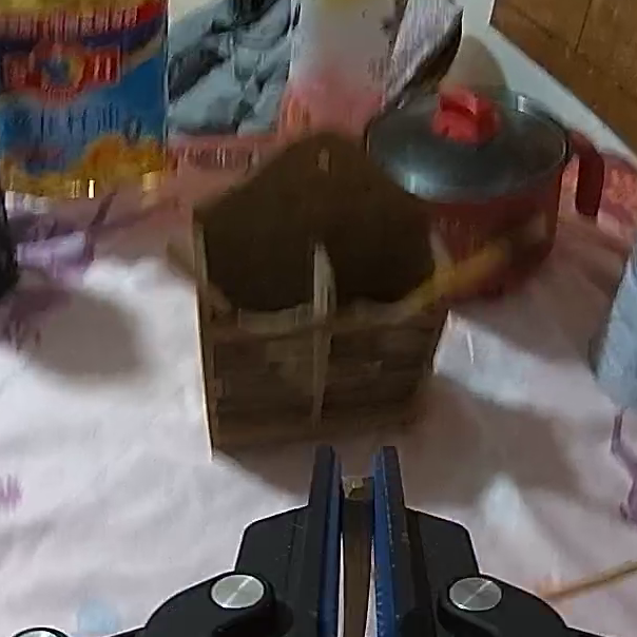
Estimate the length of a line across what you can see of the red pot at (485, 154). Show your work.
Real size ≈ 15.7 cm
Edge pixels: (438, 93), (553, 241)
Apparent size = √((553 - 438)² + (241 - 93)²) = 187 px
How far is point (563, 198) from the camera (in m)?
0.655
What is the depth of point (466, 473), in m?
0.432
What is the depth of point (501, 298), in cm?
56.2
